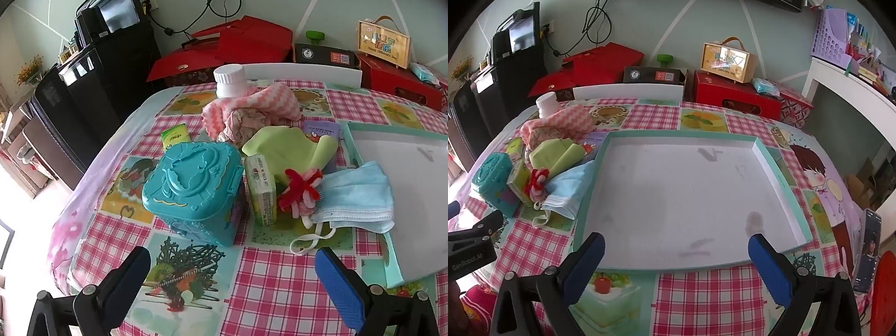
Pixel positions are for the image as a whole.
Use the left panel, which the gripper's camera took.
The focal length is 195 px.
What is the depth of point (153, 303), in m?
0.168
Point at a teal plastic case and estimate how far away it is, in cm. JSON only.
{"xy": [193, 187], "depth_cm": 14.3}
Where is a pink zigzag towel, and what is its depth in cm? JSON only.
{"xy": [261, 99], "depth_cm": 24.4}
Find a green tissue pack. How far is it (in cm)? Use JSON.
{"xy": [260, 190], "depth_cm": 16.0}
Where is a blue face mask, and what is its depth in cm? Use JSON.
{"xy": [358, 197], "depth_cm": 15.2}
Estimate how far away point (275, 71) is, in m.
0.440
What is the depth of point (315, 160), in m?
0.197
